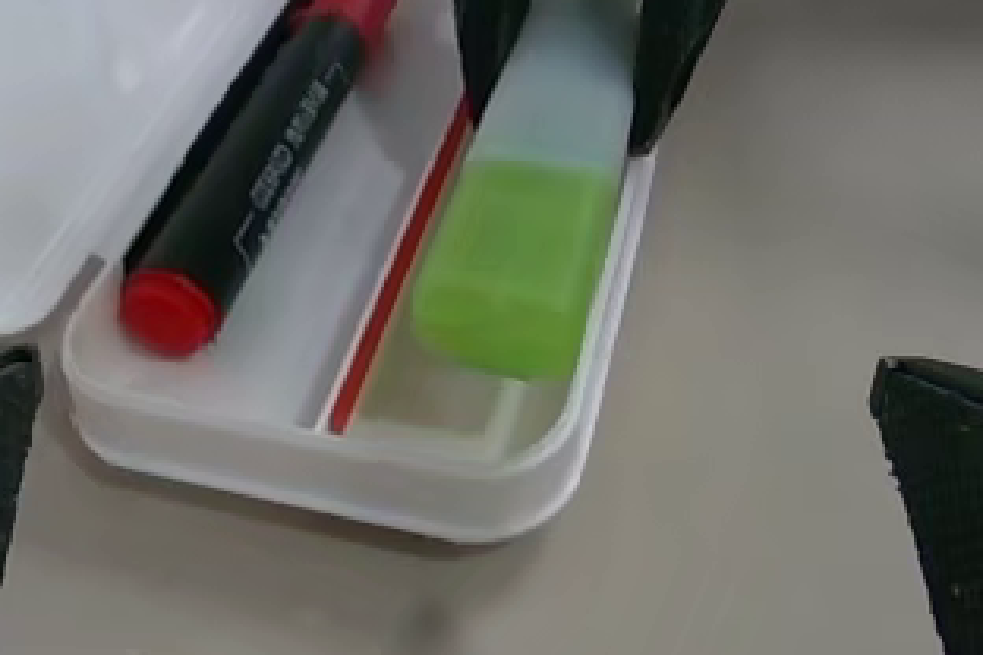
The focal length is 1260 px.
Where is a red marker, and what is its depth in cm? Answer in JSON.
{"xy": [184, 281], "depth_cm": 19.4}
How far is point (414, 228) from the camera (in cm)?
23.2
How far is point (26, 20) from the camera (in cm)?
20.6
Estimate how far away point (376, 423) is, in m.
0.20
